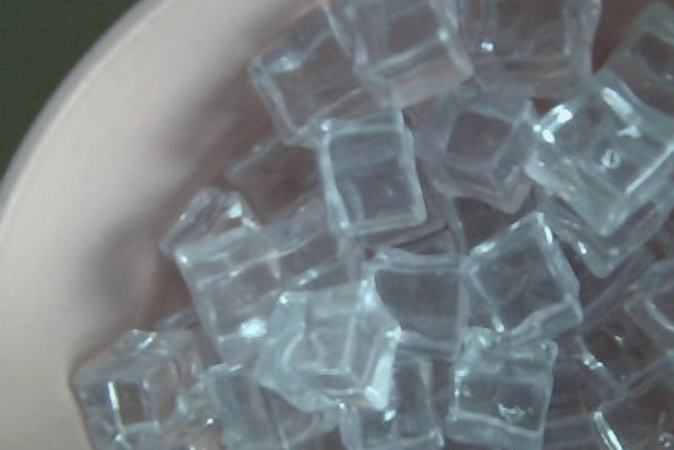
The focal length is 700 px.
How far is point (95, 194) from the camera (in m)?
0.147
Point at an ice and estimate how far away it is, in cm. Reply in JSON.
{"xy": [397, 6], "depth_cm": 14.2}
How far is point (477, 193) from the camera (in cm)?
15.7
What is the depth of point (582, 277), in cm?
16.5
